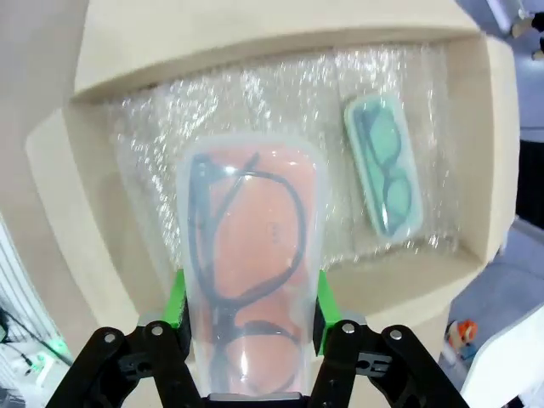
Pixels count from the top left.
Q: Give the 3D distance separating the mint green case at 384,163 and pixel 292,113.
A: about 4.2 inches
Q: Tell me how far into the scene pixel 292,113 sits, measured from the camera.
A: about 11.5 inches
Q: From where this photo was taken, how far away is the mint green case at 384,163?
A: about 11.8 inches
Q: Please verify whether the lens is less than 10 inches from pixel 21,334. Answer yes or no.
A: no
